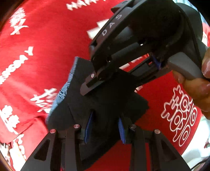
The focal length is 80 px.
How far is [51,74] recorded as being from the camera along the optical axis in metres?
0.256

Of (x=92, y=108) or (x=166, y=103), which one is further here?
(x=166, y=103)

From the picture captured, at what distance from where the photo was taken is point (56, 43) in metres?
0.226

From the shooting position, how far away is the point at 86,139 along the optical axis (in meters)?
0.066

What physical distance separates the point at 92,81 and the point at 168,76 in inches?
12.93

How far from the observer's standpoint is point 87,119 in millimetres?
91

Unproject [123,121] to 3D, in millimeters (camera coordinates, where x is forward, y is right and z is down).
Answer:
(87, 20, 38)

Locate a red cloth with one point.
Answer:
(39, 52)

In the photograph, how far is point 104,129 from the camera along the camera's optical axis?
105 mm

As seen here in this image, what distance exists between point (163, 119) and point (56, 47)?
1.437 ft

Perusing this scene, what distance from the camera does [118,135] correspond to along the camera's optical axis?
10.2 cm

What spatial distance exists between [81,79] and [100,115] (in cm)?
8.0

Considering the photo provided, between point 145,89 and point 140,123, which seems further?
point 145,89

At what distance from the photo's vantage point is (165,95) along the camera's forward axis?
0.751ft

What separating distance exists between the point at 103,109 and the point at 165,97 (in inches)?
9.35

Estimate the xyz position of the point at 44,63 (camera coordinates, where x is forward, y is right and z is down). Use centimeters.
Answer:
(22.8, -23.4, -9.5)

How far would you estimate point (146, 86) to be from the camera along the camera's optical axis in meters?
0.270

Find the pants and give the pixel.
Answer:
(104, 105)

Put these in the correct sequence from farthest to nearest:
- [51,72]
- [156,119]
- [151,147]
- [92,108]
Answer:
[51,72] → [156,119] → [92,108] → [151,147]
